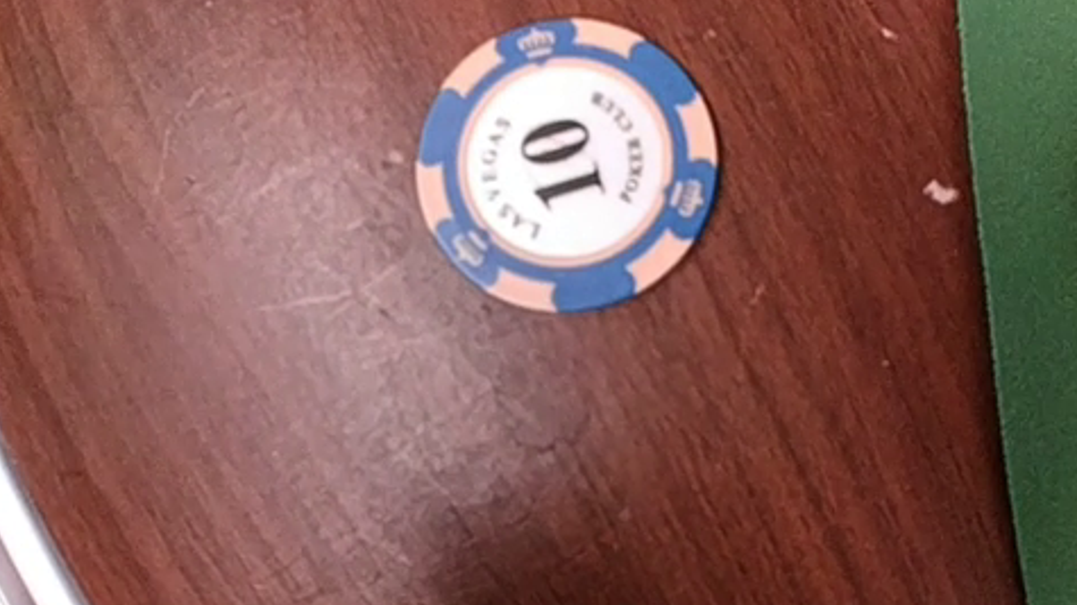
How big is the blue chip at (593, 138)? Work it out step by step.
Physical size: about 3.9 cm
Edges: (461, 271), (672, 61)
Apparent size = sqrt((672 - 461)^2 + (271 - 61)^2) = 298 px
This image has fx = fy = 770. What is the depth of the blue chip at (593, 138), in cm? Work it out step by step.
Depth = focal length * physical size / apparent size = 770 * 3.9 / 298 = 10.1 cm
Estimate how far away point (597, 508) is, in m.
0.11
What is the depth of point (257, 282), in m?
0.10
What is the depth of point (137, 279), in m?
0.10
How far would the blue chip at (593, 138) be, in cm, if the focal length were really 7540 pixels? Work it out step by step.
Depth = focal length * physical size / apparent size = 7540 * 3.9 / 298 = 98.7 cm
